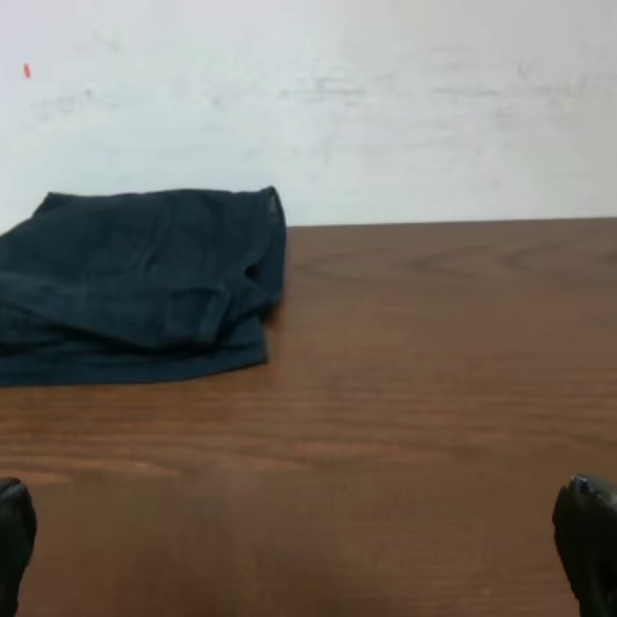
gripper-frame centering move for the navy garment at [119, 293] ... left 4.8in, down 3.4in
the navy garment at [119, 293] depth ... 15.1in
